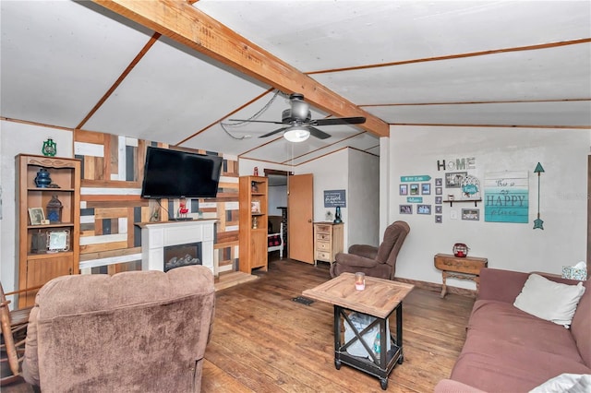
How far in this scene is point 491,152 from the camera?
384 cm

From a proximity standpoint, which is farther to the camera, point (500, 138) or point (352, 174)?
point (352, 174)

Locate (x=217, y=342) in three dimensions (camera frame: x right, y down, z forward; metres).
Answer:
(-0.77, 1.44, 2.72)

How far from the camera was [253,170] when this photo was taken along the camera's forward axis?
18.6 ft

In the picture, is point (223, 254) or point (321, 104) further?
point (223, 254)

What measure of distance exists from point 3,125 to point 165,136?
1.63 metres

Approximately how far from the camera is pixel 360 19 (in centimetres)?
171

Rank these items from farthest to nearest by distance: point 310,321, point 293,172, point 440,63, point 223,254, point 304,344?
point 293,172 → point 223,254 → point 310,321 → point 304,344 → point 440,63

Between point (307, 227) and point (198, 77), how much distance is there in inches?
161

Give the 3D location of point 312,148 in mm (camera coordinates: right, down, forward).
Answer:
(355, -1007, 5719)

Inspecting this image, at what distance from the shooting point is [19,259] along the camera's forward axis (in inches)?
108

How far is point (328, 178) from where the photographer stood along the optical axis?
6145 millimetres

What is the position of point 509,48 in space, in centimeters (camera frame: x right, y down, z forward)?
(142, -98, 183)

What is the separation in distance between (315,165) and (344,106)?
294 cm

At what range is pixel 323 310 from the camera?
3.47 metres

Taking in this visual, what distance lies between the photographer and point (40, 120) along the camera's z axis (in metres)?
3.06

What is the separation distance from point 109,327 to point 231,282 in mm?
3332

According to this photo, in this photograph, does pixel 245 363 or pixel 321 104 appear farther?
pixel 321 104

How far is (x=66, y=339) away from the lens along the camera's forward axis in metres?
1.26

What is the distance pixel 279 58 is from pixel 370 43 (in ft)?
2.78

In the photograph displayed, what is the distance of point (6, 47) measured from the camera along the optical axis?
1.95 metres

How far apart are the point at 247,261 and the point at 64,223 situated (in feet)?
9.33

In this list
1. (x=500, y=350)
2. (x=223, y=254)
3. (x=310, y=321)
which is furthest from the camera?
(x=223, y=254)
